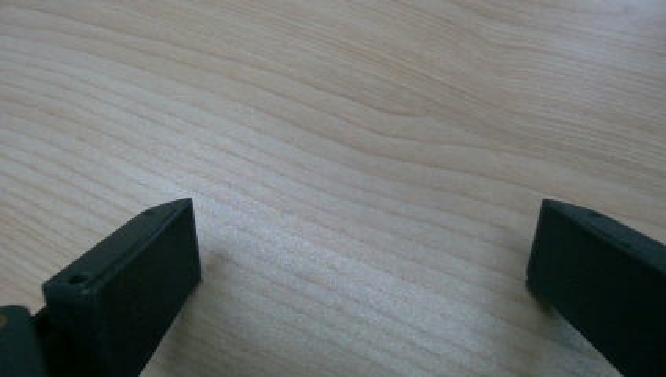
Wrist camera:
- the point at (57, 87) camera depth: 5.9 in
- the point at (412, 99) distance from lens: 5.8 in
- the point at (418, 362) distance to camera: 4.2 in
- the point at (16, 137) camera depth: 5.5 in
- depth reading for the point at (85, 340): 2.3 in
